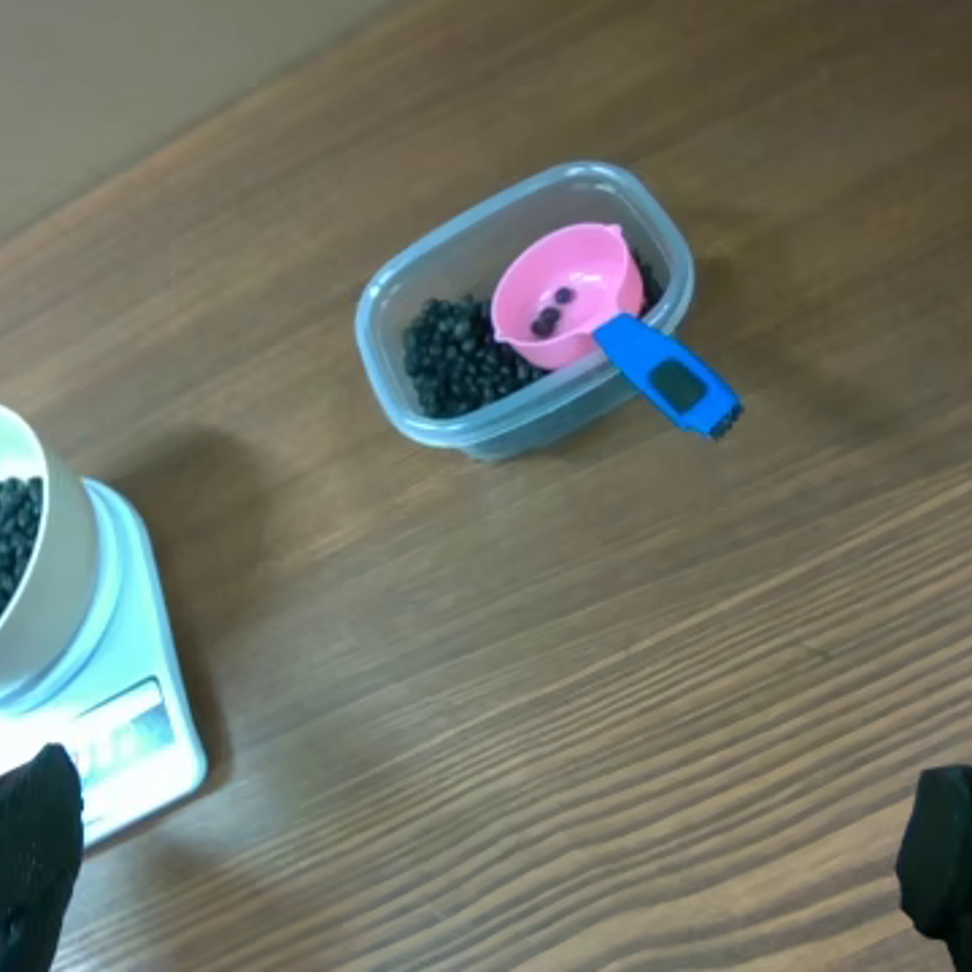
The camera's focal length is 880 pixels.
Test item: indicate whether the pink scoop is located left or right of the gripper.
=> My answer: right.
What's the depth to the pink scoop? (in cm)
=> Its depth is about 45.1 cm.
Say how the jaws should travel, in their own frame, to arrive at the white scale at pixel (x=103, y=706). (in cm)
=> It's 21.5 cm to the left, 22.7 cm down and 29.7 cm forward.
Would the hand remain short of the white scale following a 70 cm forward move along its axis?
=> no
